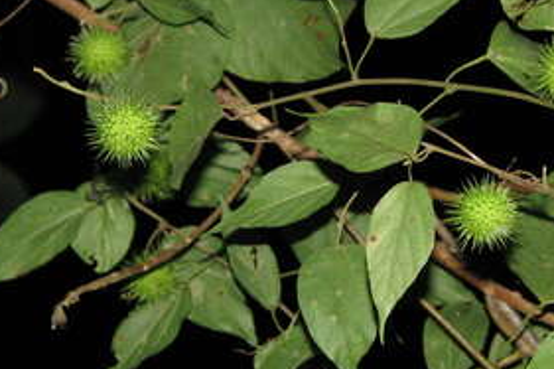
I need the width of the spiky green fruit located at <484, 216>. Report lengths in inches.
0.9 inches

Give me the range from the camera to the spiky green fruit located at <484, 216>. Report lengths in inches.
18.3 inches

